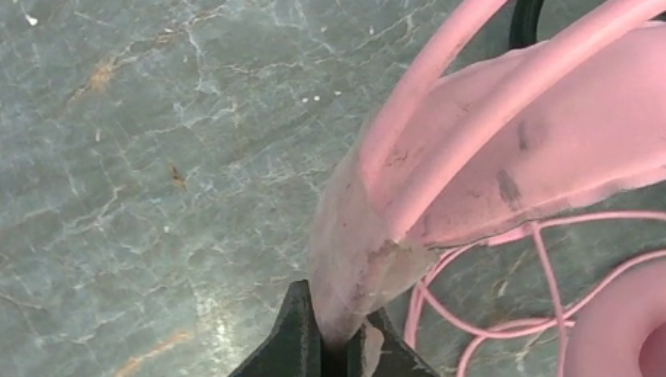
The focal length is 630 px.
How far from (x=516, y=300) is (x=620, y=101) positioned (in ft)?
0.964

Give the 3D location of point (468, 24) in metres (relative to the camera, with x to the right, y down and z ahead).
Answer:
(0.023, -0.028, 0.107)

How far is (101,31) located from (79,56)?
0.021m

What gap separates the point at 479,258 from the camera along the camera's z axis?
0.383 metres

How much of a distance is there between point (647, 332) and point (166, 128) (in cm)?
29.0

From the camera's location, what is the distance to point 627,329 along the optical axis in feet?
0.710

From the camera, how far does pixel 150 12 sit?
1.319 ft

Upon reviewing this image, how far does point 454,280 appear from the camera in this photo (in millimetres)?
381

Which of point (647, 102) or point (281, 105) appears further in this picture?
point (281, 105)

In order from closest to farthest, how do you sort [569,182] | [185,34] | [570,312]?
[569,182] → [570,312] → [185,34]

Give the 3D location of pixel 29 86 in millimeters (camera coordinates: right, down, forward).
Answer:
(-187, -63, 394)

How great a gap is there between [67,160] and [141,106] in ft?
0.182

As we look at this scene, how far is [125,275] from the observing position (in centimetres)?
37.8

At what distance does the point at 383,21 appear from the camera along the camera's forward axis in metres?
0.403

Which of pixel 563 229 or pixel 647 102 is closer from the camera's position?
pixel 647 102

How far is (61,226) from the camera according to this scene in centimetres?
38.2

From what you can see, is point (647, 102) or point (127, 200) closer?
point (647, 102)

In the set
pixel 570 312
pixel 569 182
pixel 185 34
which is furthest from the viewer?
pixel 185 34

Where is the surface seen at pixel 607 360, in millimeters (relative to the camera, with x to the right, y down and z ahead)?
(96, 60, 215)

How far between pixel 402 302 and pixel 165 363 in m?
0.146

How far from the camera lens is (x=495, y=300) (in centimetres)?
37.9

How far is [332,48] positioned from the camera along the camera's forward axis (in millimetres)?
400

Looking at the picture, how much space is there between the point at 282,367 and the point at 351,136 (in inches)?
12.02
